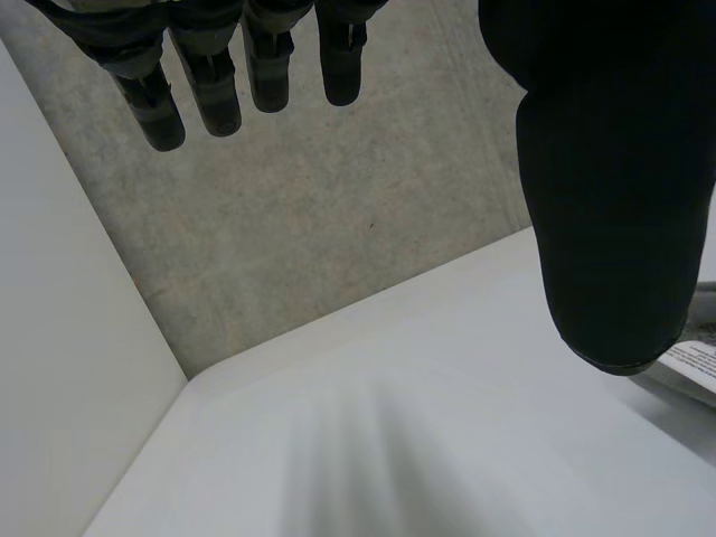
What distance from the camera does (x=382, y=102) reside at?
634 millimetres

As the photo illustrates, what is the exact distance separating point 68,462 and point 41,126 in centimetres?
44.0

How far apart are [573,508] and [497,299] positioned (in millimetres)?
287

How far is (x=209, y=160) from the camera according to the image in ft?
2.068

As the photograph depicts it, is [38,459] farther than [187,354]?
No

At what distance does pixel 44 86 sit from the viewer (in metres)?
0.595

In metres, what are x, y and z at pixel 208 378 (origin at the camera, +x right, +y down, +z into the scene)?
(-0.218, 0.154, 0.633)

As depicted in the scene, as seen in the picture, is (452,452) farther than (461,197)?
No

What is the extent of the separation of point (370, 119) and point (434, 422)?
46.6cm

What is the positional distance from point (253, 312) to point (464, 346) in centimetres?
38.1

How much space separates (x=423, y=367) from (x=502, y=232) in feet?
1.201

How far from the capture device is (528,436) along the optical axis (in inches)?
10.04

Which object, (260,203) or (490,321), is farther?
(260,203)

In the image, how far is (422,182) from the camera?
2.167 ft

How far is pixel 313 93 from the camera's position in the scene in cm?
62.4

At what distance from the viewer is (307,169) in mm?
643

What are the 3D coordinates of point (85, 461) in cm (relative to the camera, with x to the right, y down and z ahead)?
(-25.5, 17.7, 40.6)

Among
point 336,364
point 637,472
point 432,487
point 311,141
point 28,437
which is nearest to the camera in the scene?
point 637,472

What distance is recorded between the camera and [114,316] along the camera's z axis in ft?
1.821

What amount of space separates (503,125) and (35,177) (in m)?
0.626

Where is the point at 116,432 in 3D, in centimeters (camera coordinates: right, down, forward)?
(-25.9, 17.1, 46.5)

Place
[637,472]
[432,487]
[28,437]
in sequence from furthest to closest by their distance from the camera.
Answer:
[28,437] → [432,487] → [637,472]

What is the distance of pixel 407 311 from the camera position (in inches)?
21.64
